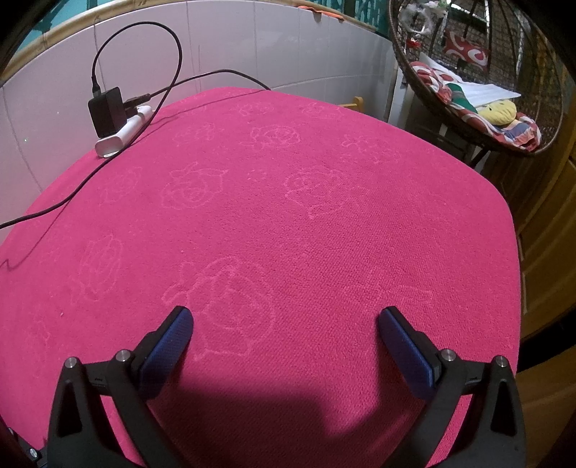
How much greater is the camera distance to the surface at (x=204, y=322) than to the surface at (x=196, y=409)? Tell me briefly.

Looks like 2.9 cm.

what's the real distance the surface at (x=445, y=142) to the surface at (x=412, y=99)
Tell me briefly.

Around 44.7 cm.

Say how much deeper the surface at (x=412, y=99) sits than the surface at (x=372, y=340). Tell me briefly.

Approximately 122.9 cm.

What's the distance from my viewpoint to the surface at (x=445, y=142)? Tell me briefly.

The camera is 130.1 cm from the surface at (x=445, y=142).

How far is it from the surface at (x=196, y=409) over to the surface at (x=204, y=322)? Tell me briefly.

Looks like 5.0 cm.

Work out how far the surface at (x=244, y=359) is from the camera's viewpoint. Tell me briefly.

About 10.0 cm.

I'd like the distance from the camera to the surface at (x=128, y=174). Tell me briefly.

About 19.6 cm from the camera.

